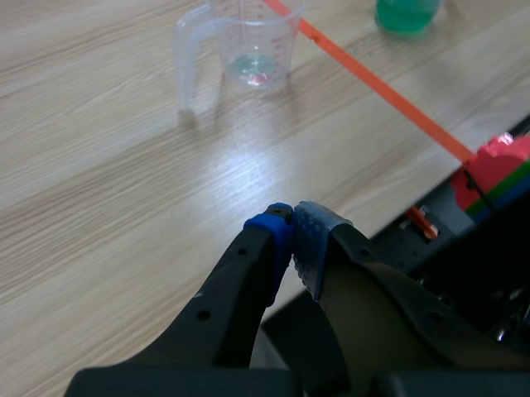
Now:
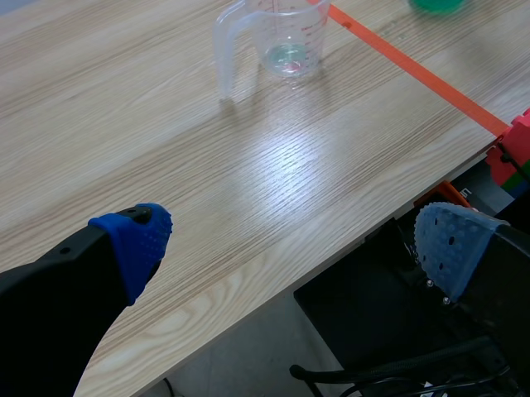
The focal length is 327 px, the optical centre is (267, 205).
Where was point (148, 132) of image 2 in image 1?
[95, 144]
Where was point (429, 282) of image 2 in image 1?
hidden
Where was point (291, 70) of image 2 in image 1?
[257, 83]
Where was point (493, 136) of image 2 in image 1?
[459, 162]
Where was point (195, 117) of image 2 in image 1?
[150, 128]
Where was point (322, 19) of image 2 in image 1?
[292, 32]
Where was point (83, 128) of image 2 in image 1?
[13, 135]
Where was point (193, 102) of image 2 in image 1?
[148, 112]
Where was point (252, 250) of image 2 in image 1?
hidden
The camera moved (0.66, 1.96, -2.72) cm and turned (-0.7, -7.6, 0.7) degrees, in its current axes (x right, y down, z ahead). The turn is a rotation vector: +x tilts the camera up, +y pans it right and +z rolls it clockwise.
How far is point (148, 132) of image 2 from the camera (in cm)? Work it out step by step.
Same point in image 1: (95, 144)
Lens distortion: small
Corrected for the turn = (95, 144) rotated by (0.7, 7.6, -0.7) degrees = (146, 145)
Shift in y = 145 - 132 = 13 px
Pixels from centre = 145 - 205 = -60 px
Depth = (focal length · move down - pixels from centre · move ahead) / shift = (327 · 1.96 - (-60) · (-2.72)) / 13 = (640.92 - 163.2) / 13 = 477.72 / 13 = 36.7 cm
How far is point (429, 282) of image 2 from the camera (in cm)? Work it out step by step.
Same point in image 1: hidden, so can't triangulate
Depth by eye ≈ 46.4 cm
